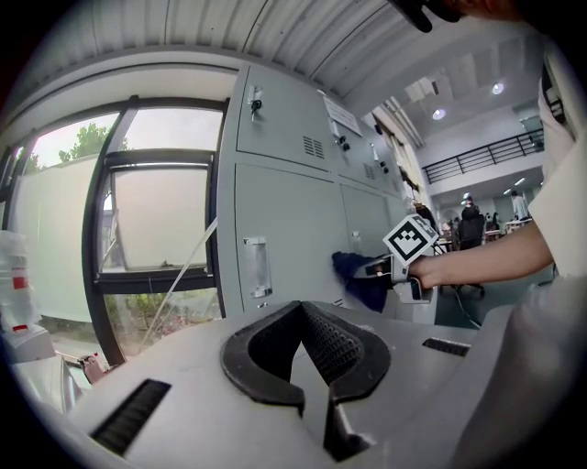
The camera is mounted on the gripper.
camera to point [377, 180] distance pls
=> roughly 0.535 metres
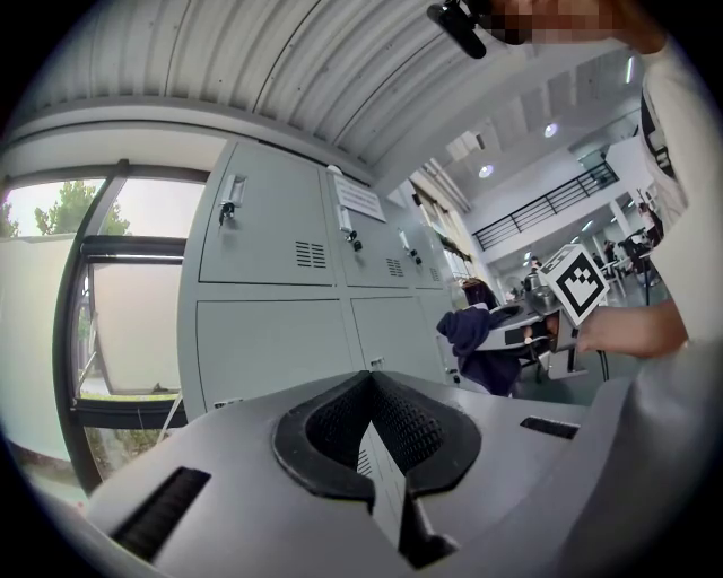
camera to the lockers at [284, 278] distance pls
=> roughly 0.304 metres
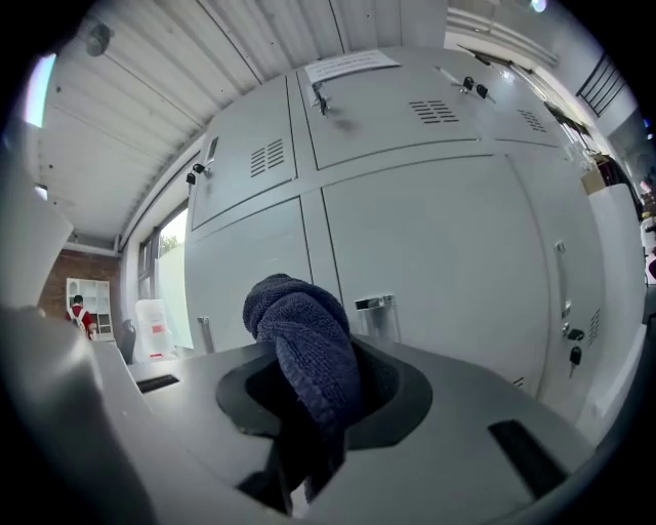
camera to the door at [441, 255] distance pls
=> roughly 0.146 metres
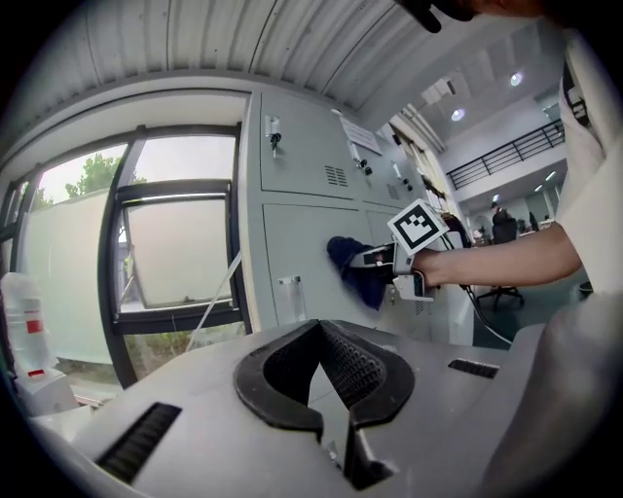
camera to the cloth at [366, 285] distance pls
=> roughly 0.290 metres
